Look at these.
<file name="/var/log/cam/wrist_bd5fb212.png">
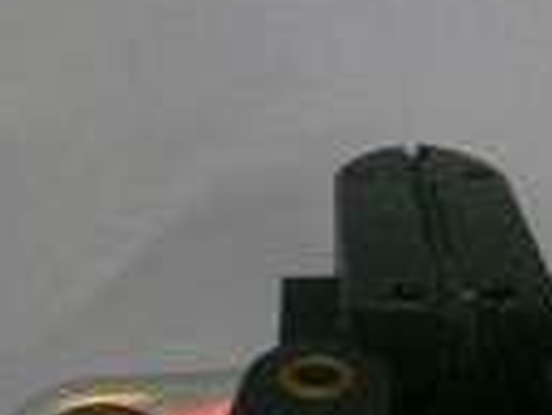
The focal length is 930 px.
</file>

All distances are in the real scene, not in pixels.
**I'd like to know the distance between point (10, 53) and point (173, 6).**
2.4 cm

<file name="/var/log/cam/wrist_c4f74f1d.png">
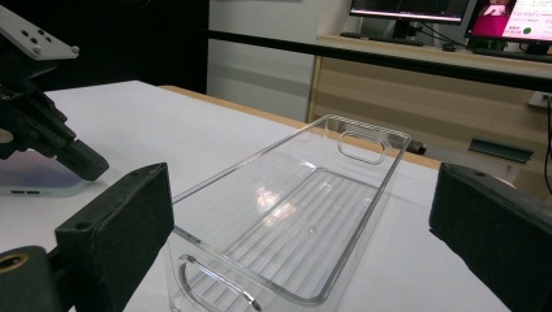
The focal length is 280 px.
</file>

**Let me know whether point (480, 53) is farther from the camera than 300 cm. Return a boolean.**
false

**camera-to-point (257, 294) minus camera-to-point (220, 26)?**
-152.3 cm

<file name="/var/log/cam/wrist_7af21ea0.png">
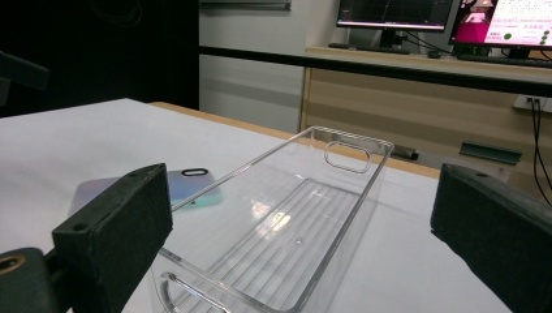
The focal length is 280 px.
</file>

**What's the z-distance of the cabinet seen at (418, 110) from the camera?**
128.5 cm

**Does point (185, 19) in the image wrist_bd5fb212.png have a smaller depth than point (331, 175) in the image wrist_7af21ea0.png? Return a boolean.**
true

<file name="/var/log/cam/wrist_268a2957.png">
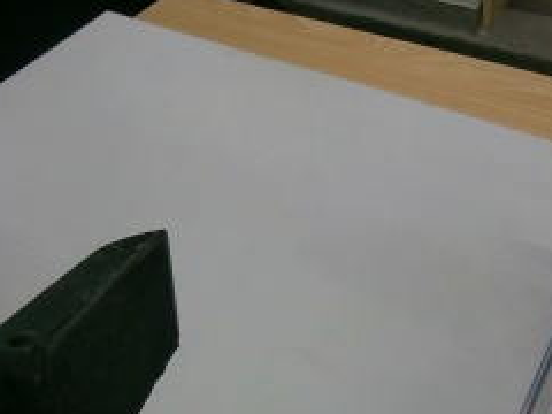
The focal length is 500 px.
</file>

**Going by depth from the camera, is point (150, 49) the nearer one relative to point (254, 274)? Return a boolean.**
false

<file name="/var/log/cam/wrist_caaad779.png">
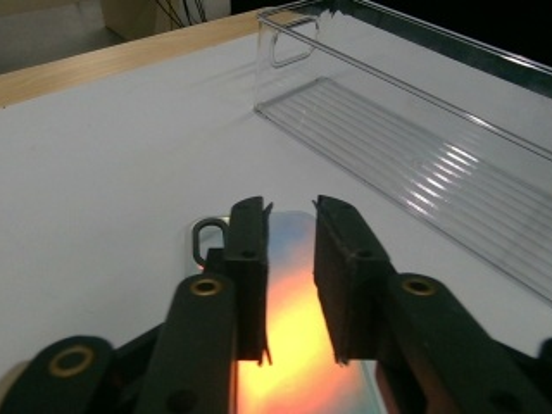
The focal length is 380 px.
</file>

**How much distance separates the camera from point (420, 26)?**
26.9 cm

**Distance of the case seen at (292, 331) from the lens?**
17.3 cm

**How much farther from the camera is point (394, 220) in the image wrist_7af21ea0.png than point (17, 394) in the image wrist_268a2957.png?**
23.8 cm

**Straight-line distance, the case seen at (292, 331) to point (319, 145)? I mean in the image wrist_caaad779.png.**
14.7 cm

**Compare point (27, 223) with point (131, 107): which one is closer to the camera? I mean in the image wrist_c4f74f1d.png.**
point (27, 223)

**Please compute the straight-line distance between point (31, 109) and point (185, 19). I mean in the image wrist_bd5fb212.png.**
2.5 cm

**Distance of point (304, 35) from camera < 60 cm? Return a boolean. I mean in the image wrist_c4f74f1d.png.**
false

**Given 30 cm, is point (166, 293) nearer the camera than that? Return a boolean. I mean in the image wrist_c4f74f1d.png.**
true

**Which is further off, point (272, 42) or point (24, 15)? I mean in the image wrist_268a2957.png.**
point (24, 15)

